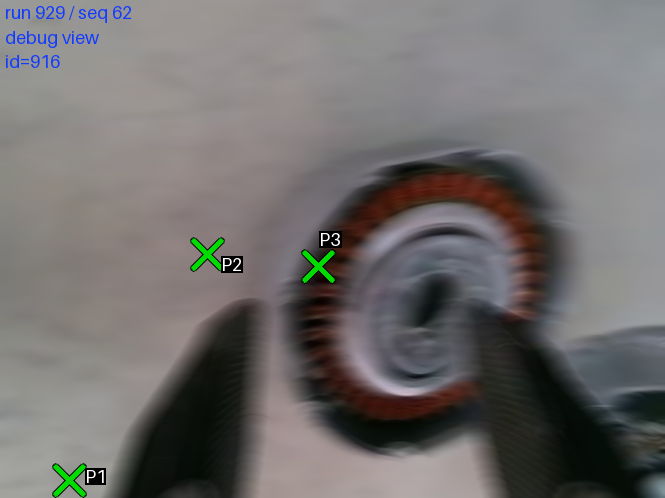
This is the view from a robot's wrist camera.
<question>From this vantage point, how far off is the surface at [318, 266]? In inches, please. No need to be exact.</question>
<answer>5 inches.</answer>
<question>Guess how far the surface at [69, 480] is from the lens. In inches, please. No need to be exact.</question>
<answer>5 inches.</answer>
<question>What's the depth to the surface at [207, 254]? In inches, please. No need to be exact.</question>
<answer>5 inches.</answer>
